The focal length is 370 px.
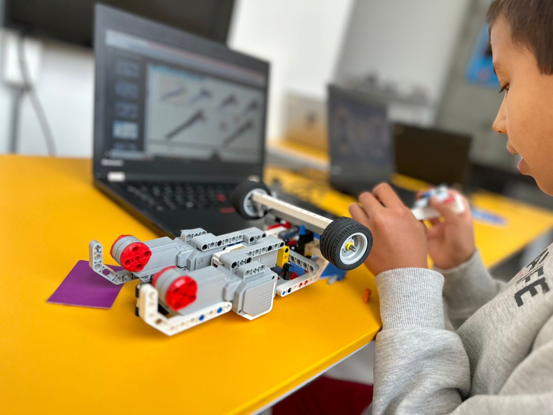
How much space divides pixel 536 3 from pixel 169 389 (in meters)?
0.54

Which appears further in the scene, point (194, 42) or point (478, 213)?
point (478, 213)

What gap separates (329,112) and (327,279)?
26.8 inches

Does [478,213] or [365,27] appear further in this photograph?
[365,27]

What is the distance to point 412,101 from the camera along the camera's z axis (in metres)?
2.14

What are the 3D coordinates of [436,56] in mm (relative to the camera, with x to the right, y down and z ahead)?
(1028, -965, 2381)

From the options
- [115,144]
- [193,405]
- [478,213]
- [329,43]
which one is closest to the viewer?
[193,405]

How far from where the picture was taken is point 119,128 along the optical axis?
71 centimetres

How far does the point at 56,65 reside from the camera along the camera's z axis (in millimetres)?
1143

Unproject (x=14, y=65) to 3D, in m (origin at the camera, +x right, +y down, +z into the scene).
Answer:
(-0.74, -0.40, 1.05)

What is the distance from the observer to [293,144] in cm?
173

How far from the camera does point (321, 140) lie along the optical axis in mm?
1613

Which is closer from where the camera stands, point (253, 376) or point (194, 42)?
point (253, 376)

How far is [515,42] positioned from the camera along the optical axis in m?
0.44

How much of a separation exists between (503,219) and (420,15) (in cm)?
161

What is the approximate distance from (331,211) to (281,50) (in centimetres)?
108

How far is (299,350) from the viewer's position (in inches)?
14.4

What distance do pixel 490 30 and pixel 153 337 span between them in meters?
0.57

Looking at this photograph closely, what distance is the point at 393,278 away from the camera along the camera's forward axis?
0.48 metres

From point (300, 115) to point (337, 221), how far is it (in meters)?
1.34

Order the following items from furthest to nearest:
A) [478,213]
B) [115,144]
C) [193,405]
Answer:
[478,213] > [115,144] > [193,405]

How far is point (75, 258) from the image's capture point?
448mm

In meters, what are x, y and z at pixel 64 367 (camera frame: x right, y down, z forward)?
(-0.17, 0.13, 0.30)
